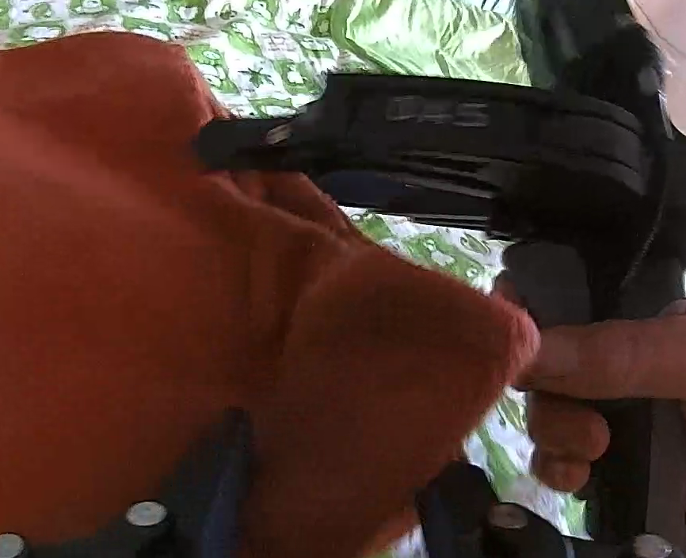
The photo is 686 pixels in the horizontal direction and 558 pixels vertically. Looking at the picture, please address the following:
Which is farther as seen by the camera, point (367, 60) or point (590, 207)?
point (367, 60)

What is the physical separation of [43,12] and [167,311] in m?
0.288

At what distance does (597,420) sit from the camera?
118 millimetres

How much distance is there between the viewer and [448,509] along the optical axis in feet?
0.276

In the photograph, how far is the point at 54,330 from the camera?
12.8 cm

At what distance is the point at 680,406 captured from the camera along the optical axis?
0.368 ft

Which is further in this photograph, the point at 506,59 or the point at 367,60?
the point at 506,59

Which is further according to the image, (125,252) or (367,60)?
(367,60)

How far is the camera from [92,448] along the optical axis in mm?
114

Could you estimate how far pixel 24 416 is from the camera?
111 mm

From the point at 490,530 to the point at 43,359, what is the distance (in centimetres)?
12.4

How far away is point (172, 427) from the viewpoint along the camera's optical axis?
12.5cm

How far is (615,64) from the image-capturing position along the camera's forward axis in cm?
10.7

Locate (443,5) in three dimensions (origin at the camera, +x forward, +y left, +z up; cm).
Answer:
(53.6, -12.8, 34.3)

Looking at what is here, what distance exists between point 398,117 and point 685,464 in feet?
0.406

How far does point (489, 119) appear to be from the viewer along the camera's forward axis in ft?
0.340

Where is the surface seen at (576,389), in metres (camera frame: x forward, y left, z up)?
(0.115, -0.061, -0.028)

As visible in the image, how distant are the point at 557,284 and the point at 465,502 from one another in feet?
0.244

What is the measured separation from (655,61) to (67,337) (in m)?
0.186

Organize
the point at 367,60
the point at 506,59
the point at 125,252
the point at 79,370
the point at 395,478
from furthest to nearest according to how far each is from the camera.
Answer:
the point at 506,59
the point at 367,60
the point at 125,252
the point at 79,370
the point at 395,478

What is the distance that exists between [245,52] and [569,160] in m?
0.313

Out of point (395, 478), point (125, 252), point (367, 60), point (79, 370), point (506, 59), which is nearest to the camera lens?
point (395, 478)

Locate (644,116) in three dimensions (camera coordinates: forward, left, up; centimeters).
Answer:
(10.4, -7.8, 4.2)
